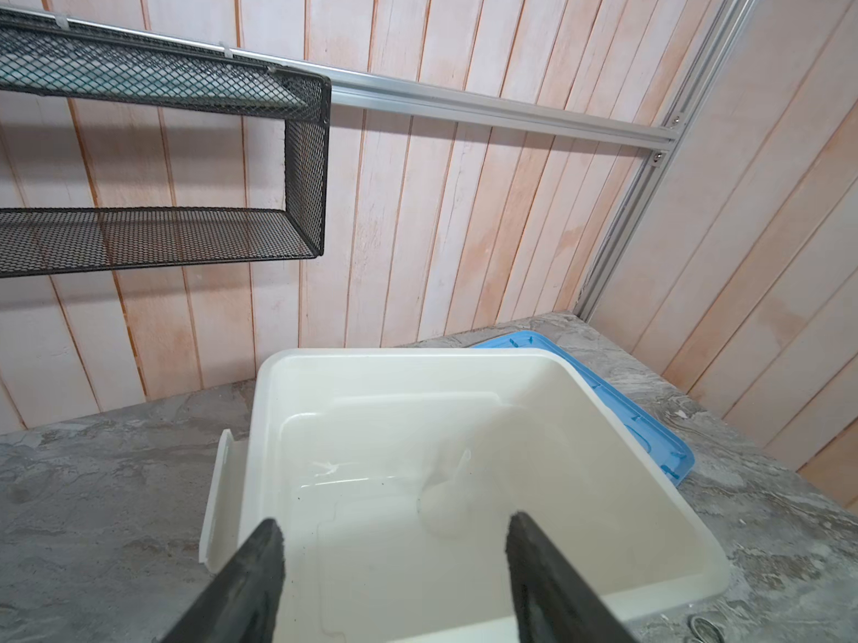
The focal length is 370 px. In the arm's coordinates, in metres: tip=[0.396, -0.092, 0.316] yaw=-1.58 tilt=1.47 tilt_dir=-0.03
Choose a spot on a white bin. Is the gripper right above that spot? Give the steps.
White bin: at (265, 441)
Where the gripper would land: below the picture
Offset right in the picture ~ -0.074 m
Offset up in the picture ~ 0.132 m
Picture right, in the arm's axes = (cos(yaw), sin(yaw)) = (cos(-1.58), sin(-1.58)) = (-0.009, -1.000)
Picture up, in the arm's axes = (-sin(yaw), cos(yaw)) = (1.000, -0.009)
Move = offset right * picture right + offset up * picture up = -0.074 * (-0.009, -1.000) + 0.132 * (1.000, -0.009) = (0.133, 0.073) m
New position = tip + move = (0.396, -0.092) + (0.133, 0.073) = (0.529, -0.019) m
Length of the move = sqrt(0.133**2 + 0.073**2) = 0.152 m
Lined up (within 0.02 m)? 0.152 >= 0.02, so no
